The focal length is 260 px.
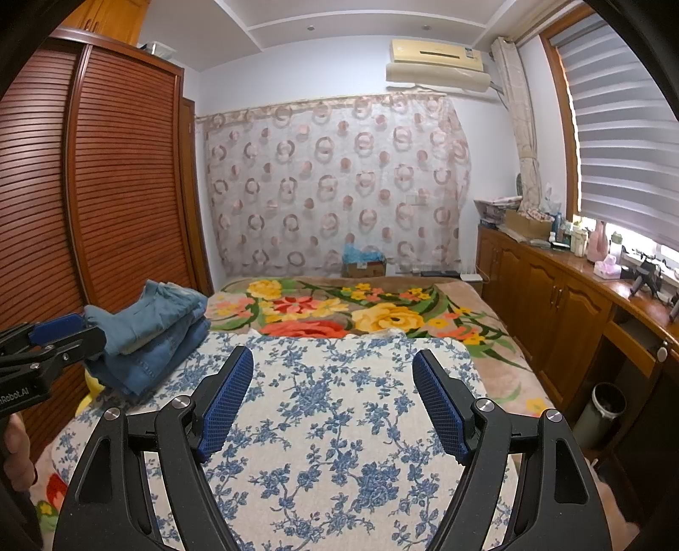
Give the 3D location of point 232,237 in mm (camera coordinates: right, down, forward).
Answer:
(-925, -405, 2274)

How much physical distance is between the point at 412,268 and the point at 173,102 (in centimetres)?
214.9

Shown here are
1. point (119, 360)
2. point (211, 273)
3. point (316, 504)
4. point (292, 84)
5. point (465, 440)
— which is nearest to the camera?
point (465, 440)

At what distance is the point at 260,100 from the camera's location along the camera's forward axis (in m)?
1.831

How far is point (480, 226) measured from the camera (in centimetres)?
196.3

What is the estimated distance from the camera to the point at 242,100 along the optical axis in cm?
183.8

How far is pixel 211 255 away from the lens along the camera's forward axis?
92.36 inches

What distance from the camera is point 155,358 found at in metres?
0.356

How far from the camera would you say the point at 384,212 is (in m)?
2.075

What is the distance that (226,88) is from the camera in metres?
1.801

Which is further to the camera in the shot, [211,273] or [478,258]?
[211,273]

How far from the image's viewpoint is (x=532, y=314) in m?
1.225

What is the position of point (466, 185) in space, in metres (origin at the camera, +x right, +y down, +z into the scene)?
(1.126, -0.803, 1.889)

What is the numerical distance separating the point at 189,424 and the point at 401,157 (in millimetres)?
2188

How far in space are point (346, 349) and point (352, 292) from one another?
93.2 centimetres

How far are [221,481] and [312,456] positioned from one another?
4.72 inches

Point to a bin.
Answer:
(603,407)

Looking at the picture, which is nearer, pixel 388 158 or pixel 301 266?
pixel 388 158
